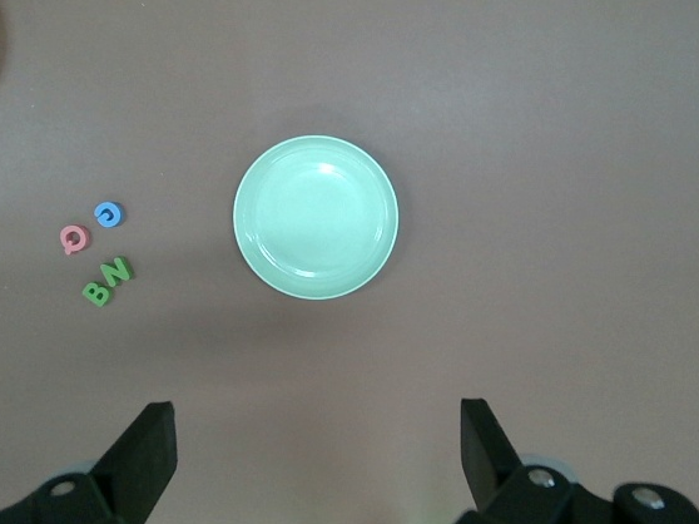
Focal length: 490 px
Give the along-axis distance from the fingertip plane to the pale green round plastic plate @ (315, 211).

17.6 inches

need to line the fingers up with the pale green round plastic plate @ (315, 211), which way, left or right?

left

